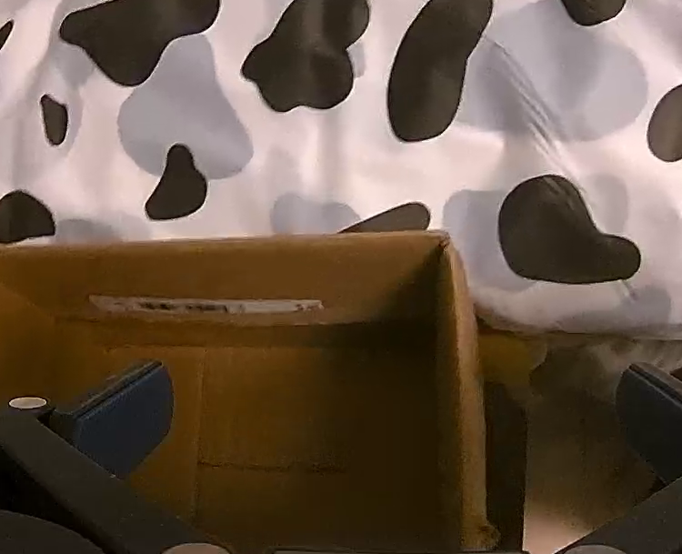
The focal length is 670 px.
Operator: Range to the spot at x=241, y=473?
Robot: 0.409m
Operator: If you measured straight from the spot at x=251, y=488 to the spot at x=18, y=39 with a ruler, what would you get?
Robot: 0.315m
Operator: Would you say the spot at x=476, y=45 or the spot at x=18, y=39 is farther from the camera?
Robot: the spot at x=18, y=39
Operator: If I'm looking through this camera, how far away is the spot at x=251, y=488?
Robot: 0.405m
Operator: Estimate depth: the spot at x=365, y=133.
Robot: 0.322m
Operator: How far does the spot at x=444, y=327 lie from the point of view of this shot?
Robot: 0.282m
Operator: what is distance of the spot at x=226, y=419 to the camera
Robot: 0.422m
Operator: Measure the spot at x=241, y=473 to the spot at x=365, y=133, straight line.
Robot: 0.222m
